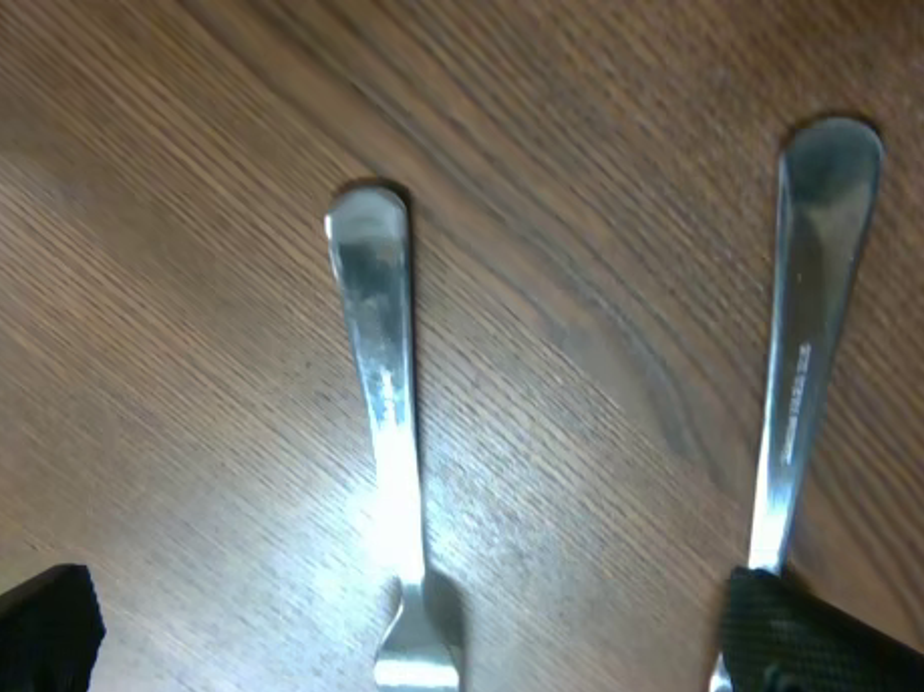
Claim one: the utensil @ 832,159 sits left of the metal fork @ 365,222. Claim two: the utensil @ 832,159 sits right of the metal fork @ 365,222. Which claim is false, the first claim or the second claim?
the first claim
Suppose the utensil @ 832,159 leans over sideways onto the metal fork @ 365,222. Which side of the utensil @ 832,159 should be propped, right or left, camera's view?
left
